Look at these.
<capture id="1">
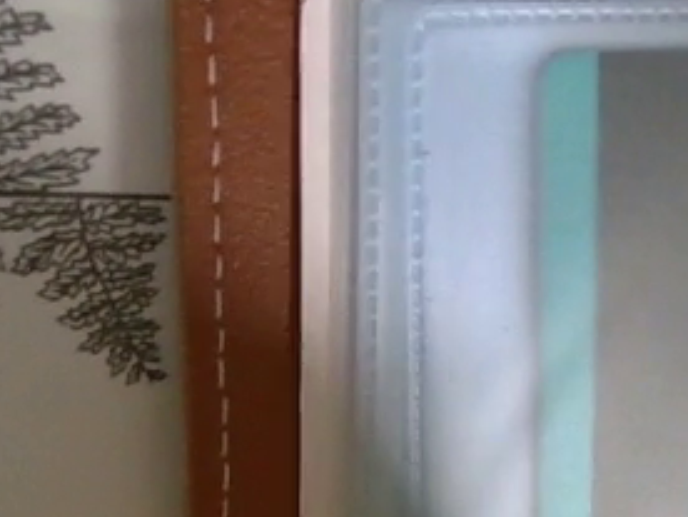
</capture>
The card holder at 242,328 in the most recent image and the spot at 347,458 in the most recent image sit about 0.015 meters from each other.
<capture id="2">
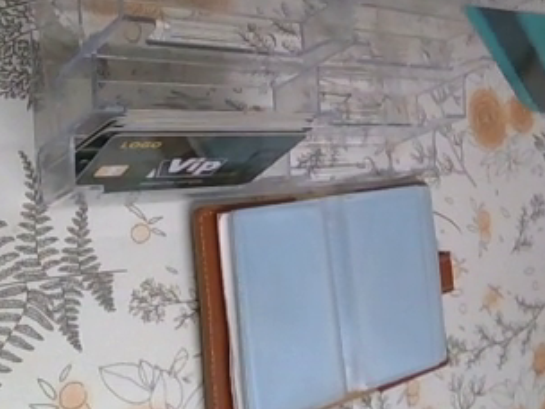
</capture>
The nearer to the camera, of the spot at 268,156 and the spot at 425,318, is the spot at 268,156.
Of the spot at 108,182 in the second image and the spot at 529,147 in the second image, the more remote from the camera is the spot at 529,147 in the second image.
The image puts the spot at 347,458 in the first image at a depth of 0.084 meters.
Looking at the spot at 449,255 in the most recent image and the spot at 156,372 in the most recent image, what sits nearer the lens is the spot at 156,372 in the most recent image.
